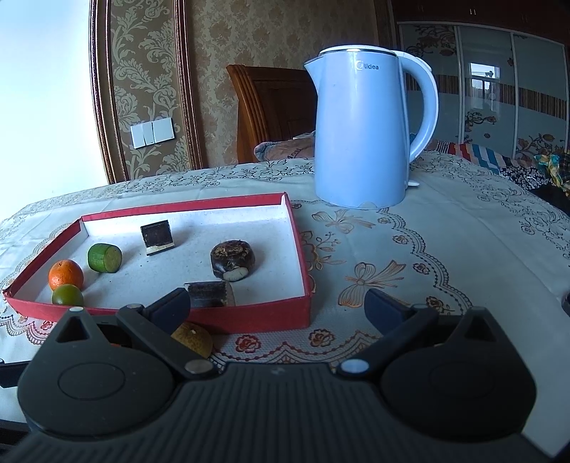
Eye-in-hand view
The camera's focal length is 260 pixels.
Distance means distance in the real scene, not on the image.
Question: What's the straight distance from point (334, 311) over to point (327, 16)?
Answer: Straight line: 2.123 m.

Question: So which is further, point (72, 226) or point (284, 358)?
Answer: Point (72, 226).

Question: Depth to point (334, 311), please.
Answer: Somewhere near 0.198 m.

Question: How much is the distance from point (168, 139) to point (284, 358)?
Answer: Just about 1.011 m.

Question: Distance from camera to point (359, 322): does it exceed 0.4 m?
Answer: No.

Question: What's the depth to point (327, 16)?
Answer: It's 1.511 m away.

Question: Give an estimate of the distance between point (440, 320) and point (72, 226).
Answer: Looks like 0.430 m.

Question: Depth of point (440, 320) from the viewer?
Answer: 0.077 m from the camera.

